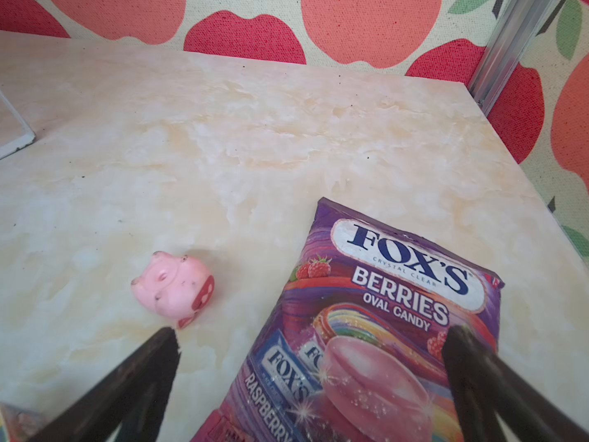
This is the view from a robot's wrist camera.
In the real world, how wide is the pink pig?
Answer:
About 40 mm across.
